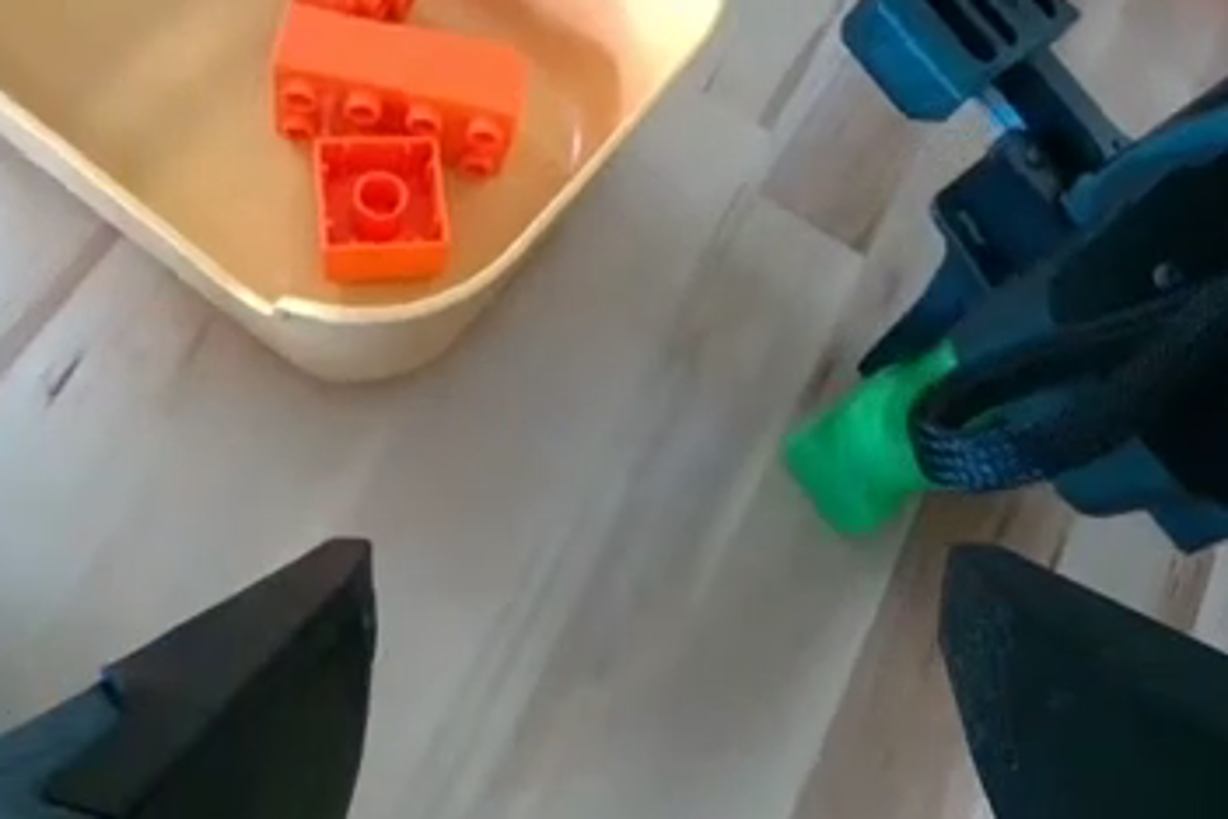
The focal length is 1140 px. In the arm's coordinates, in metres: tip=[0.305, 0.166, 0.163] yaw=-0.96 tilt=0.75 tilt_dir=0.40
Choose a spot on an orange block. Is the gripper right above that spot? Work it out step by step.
Orange block: at (372, 78)
Where the gripper would land: (484, 757)
Offset right in the image: about -0.039 m
Offset up in the image: about 0.163 m
Image right, in the arm's axes = (cos(yaw), sin(yaw)) = (cos(-0.96), sin(-0.96)) = (0.574, -0.819)
Image up, in the arm's axes = (-sin(yaw), cos(yaw)) = (0.819, 0.574)
Move = offset right * image right + offset up * image up = -0.039 * (0.574, -0.819) + 0.163 * (0.819, 0.574) = (0.111, 0.126) m
Goal = tip + move = (0.305, 0.166) + (0.111, 0.126) = (0.416, 0.292) m
Distance to move = sqrt(0.111^2 + 0.126^2) = 0.168 m
Lined up (within 0.02 m)? 0.168 >= 0.02, so no
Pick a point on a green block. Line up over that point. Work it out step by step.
Green block: at (855, 463)
Where the gripper would land: (484, 757)
Offset right in the image: about 0.089 m
Offset up in the image: about 0.071 m
Image right, in the arm's axes = (cos(yaw), sin(yaw)) = (cos(-0.96), sin(-0.96)) = (0.574, -0.819)
Image up, in the arm's axes = (-sin(yaw), cos(yaw)) = (0.819, 0.574)
Move = offset right * image right + offset up * image up = 0.089 * (0.574, -0.819) + 0.071 * (0.819, 0.574) = (0.109, -0.032) m
Goal = tip + move = (0.305, 0.166) + (0.109, -0.032) = (0.414, 0.134) m
Distance to move = sqrt(0.109^2 + (-0.032)^2) = 0.114 m
Lined up to begin with (within 0.02 m)? 0.114 >= 0.02, so no
